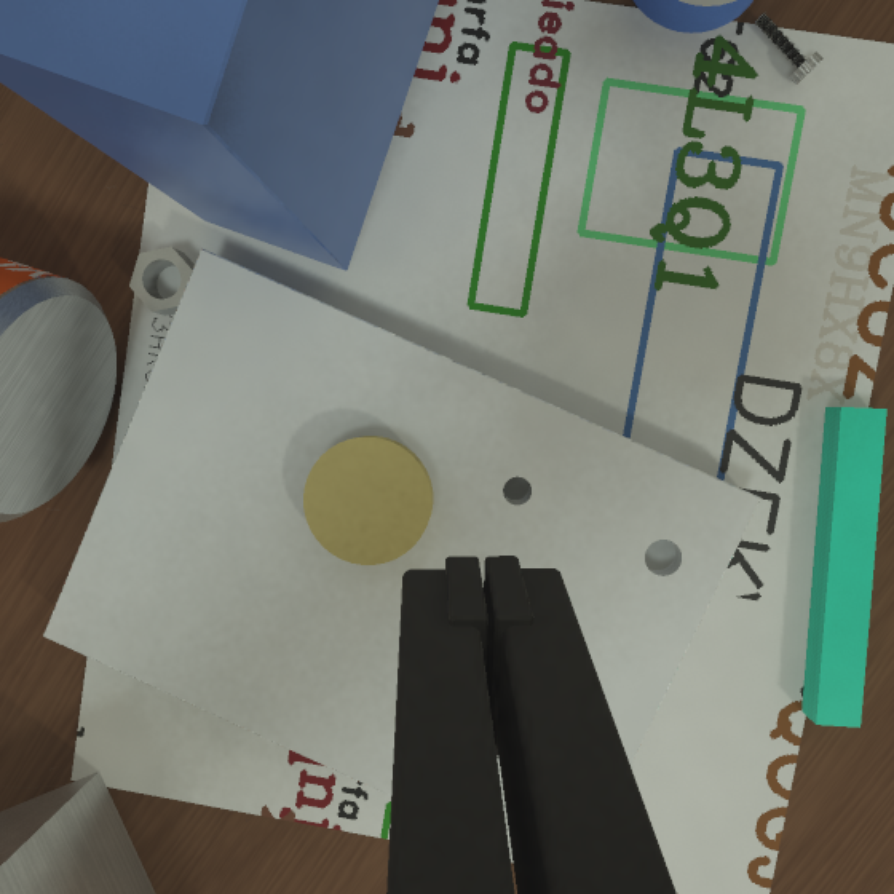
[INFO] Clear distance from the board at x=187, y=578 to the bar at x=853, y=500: 25 mm
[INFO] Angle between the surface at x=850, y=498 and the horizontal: 0 deg
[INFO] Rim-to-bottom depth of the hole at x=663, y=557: 8 mm
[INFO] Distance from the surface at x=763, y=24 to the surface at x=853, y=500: 152 mm
